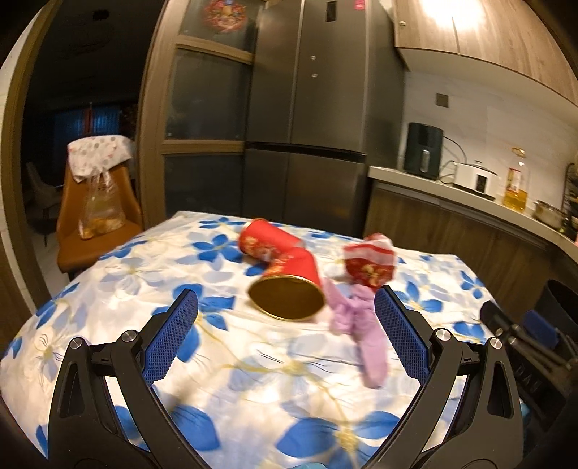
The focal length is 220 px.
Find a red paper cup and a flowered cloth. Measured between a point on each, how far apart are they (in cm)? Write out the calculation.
Red paper cup: at (262, 240), depth ≈ 32.0 cm
Flowered cloth: at (262, 391), depth ≈ 14.3 cm
Difference across the image ≈ 11.8 cm
Depth difference = 32.0 − 14.3 = 17.7 cm
Straight-line distance = √(difference across the image² + depth difference²) = √(11.8² + 17.7²) = 21.3 cm
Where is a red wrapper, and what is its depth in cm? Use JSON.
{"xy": [372, 259], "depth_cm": 27.8}
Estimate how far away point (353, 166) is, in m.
0.834
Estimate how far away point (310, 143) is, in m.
0.928
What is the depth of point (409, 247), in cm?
86.8
